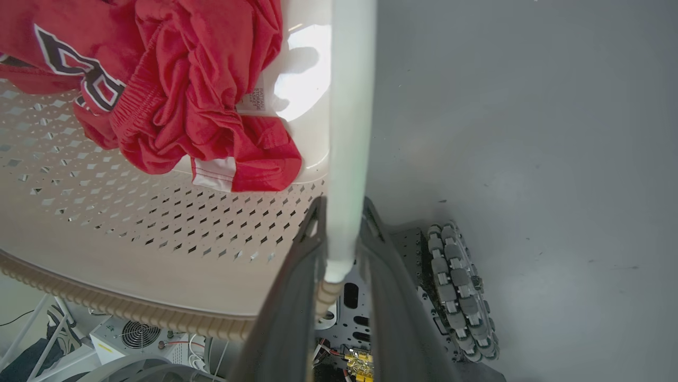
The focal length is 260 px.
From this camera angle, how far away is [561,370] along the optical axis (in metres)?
0.536

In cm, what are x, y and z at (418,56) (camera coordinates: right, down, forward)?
(11.9, -19.0, 37.4)

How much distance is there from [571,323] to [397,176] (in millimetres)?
450

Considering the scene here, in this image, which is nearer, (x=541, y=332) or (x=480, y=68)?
(x=480, y=68)

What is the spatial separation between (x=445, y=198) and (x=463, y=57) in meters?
0.225

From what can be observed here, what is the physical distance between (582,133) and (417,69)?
0.256 meters

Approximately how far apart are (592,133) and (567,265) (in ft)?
0.752

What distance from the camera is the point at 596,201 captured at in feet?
1.265

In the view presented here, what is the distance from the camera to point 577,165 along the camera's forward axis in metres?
0.375

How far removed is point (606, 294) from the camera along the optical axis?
436 mm

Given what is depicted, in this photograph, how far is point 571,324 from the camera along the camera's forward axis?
477 mm

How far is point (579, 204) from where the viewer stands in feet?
1.295

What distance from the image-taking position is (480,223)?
45.4 cm

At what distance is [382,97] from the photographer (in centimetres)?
41.2

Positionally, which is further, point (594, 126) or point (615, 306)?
point (615, 306)

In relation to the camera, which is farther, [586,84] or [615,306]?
[615,306]

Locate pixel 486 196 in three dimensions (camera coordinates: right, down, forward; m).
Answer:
(0.252, 0.014, 0.430)

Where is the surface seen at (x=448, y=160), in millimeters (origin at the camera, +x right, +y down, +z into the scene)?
(185, -45, 426)

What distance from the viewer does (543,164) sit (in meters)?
0.388

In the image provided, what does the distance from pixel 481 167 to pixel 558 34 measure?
7.82 inches

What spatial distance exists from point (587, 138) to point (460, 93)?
193mm
